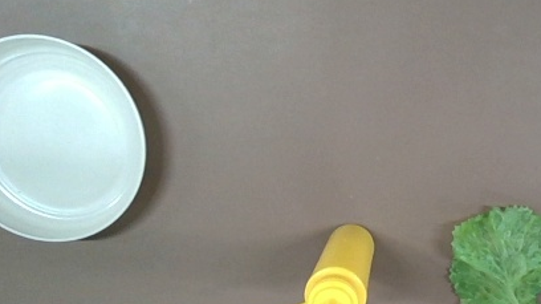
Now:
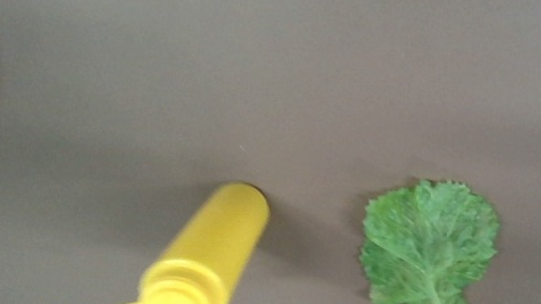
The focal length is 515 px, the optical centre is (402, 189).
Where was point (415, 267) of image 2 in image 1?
[496, 278]
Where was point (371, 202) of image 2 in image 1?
[456, 227]
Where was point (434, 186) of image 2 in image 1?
[503, 210]
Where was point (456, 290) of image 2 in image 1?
[532, 296]
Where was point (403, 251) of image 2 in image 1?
[485, 265]
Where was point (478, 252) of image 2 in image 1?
out of view
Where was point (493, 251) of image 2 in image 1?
out of view
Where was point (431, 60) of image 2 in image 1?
[490, 113]
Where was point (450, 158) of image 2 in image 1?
[513, 187]
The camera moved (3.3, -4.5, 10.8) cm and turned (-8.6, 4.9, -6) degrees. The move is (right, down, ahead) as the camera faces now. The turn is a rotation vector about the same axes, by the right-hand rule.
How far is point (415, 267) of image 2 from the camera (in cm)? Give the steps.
Match in image 1: (496, 278)
Lens distortion: small
With the camera's turn undone = (496, 278) rotated by (8.6, -4.9, 6) degrees = (444, 206)
Disparity in y = 206 - 267 = -61 px
Pixels from centre = 206 - 189 = 17 px
Depth = (focal length * move down - pixels from centre * move ahead) / disparity = (515 * (-4.5) - 17 * 10.8) / (-61) = (-2317.5 - 183.6) / (-61) = -2501.1 / (-61) = 41.0 cm
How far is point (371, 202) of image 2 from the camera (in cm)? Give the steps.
Match in image 1: (456, 227)
Lens distortion: small
With the camera's turn undone = (456, 227) rotated by (8.6, -4.9, 6) degrees = (412, 153)
Disparity in y = 153 - 202 = -49 px
Pixels from centre = 153 - 189 = -36 px
Depth = (focal length * move down - pixels from centre * move ahead) / disparity = (515 * (-4.5) - (-36) * 10.8) / (-49) = (-2317.5 - (-388.8)) / (-49) = -1928.7 / (-49) = 39.4 cm
